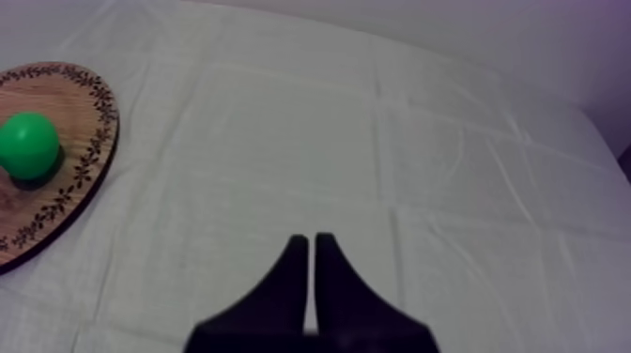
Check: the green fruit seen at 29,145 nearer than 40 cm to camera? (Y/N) Y.
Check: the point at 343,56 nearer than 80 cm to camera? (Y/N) Y.
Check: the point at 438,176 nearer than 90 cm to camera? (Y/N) Y.
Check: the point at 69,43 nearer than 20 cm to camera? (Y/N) N.
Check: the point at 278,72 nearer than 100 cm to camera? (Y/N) Y.
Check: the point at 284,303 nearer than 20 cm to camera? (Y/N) Y.
